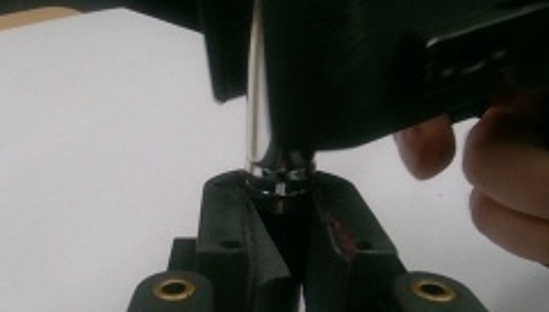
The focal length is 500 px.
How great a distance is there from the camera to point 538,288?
0.889ft

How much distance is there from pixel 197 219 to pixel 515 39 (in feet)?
0.664

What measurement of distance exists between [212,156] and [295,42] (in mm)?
261

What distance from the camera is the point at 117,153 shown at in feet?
0.996

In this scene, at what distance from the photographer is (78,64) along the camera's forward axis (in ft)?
1.358

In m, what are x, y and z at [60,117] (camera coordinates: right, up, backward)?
(-0.148, 0.027, -0.330)

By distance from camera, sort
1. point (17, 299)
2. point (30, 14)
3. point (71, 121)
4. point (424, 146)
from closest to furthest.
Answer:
point (424, 146) → point (17, 299) → point (71, 121) → point (30, 14)

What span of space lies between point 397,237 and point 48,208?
0.625ft

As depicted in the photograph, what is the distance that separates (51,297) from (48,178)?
9.1cm

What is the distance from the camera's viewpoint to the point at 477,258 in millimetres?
283

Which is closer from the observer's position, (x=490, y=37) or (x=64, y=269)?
(x=490, y=37)

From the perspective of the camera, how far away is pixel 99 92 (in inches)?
14.74

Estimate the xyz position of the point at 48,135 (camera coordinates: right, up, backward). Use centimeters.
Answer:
(-14.5, 1.3, -30.6)

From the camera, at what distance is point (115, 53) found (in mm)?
455

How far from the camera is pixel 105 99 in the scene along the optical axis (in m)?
0.366

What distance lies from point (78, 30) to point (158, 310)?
488mm

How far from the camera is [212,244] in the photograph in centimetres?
7.7

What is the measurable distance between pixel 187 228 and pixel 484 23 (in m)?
0.199

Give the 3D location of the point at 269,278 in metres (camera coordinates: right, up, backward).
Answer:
(-0.001, -0.020, -0.079)

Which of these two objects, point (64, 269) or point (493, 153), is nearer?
point (493, 153)

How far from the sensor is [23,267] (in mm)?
206

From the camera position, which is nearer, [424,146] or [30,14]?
[424,146]

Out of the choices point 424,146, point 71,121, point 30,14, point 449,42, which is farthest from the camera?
point 30,14
